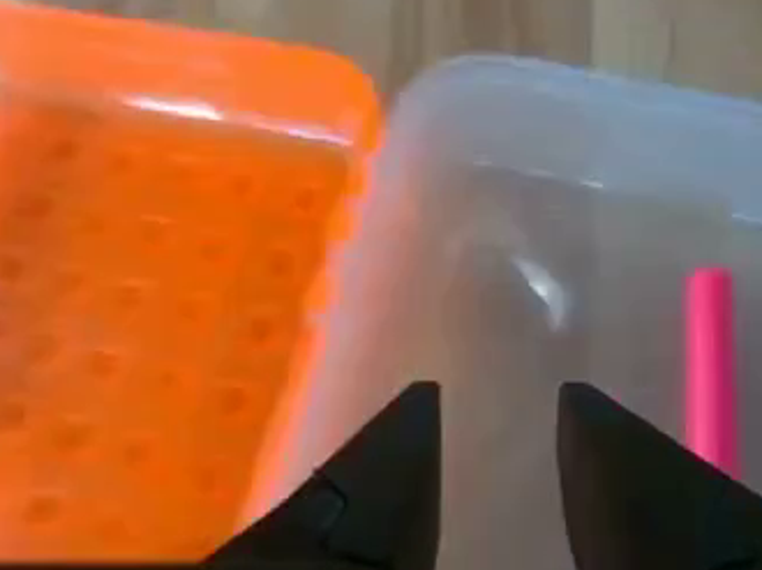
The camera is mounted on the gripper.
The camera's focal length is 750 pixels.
How far does the lid at (45,310) sit to either side of the jaws? No need to be exact. left by 4 inches
How far ahead of the fingertips is the lid at (45,310), measured along the gripper's pointing direction? No need to be exact. 3 inches
How far sideways must you move the gripper to be aligned with the pink pencil at (710,370)? No need to be exact. right by 2 inches
After going 3 inches forward, am I still short of the pink pencil at (710,370)? True or false? false
